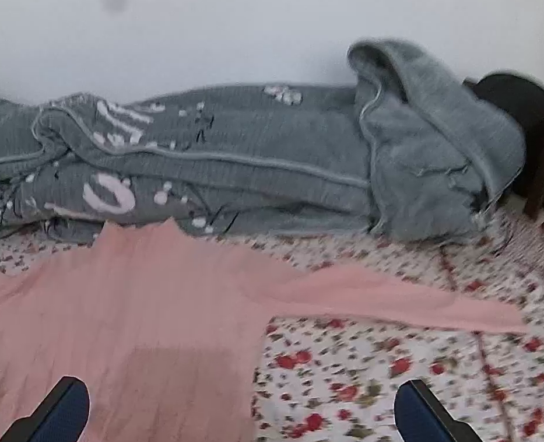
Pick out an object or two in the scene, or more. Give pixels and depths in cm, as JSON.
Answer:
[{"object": "grey blanket", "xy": [119, 161], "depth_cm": 59.1}, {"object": "floral bedsheet", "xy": [381, 435], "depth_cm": 28.2}, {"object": "pink sweater", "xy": [142, 348], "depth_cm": 38.2}]

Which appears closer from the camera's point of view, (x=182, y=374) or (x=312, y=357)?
(x=182, y=374)

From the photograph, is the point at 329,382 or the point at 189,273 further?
the point at 189,273

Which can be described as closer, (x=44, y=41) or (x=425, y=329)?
(x=425, y=329)

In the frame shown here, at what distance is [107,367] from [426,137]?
1.931 ft

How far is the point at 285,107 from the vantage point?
0.77 m

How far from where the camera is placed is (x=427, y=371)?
35.5 cm

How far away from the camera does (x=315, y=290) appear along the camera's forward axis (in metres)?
0.50

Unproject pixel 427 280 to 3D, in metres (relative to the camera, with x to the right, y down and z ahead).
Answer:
(0.251, 0.088, 0.537)

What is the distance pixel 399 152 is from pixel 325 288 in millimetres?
270

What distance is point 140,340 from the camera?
1.299 ft

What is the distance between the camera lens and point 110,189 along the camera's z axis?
0.57 m

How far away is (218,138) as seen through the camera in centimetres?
62.5

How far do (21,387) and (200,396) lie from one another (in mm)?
215

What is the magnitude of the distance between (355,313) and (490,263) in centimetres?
32.5

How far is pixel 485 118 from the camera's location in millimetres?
558

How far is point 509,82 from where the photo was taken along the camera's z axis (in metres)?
0.63

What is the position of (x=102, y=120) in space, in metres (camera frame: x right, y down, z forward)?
(-0.350, -0.223, 0.682)
